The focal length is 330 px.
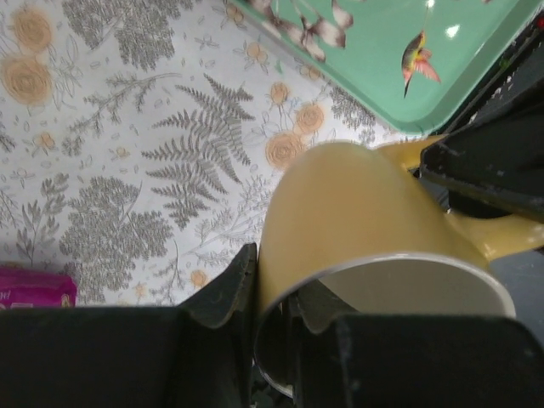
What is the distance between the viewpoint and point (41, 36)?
0.893 ft

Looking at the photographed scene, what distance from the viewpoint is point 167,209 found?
345 millimetres

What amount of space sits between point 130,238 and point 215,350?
33.5 centimetres

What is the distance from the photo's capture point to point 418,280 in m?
0.142

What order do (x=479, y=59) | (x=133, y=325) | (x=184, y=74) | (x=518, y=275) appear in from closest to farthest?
(x=133, y=325) < (x=184, y=74) < (x=479, y=59) < (x=518, y=275)

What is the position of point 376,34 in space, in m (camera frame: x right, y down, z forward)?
(0.095, -0.160, 0.305)

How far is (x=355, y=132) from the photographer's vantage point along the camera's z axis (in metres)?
0.342

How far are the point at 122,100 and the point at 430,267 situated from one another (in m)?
0.286

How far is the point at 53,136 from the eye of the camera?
0.991 feet

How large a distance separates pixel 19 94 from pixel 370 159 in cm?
31.3

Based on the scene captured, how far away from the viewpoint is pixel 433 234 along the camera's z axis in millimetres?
89

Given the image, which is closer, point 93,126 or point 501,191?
point 501,191

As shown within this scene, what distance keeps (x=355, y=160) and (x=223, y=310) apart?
0.259 feet

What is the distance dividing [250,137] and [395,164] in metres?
0.215

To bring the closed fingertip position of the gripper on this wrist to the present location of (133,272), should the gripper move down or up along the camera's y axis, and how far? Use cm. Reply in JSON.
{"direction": "down", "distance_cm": 5.3}

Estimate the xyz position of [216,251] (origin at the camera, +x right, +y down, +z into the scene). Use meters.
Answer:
(-0.064, 0.049, 0.371)

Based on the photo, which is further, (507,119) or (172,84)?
(172,84)

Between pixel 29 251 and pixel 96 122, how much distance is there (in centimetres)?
15.7

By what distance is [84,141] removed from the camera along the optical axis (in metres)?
0.308

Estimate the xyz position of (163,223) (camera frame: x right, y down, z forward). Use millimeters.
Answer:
(-116, 17, 349)

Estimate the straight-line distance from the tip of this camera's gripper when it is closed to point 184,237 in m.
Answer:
0.230

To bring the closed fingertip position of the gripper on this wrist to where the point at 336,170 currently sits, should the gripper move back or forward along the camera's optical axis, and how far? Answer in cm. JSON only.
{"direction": "back", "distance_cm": 2.7}

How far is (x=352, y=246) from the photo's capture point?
8.6 centimetres

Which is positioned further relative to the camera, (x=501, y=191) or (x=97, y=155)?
(x=97, y=155)

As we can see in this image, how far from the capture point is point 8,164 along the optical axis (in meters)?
0.306

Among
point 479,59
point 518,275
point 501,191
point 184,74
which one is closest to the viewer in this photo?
point 501,191

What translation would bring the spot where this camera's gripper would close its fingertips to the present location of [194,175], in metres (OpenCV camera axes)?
(-0.078, -0.051, 0.186)
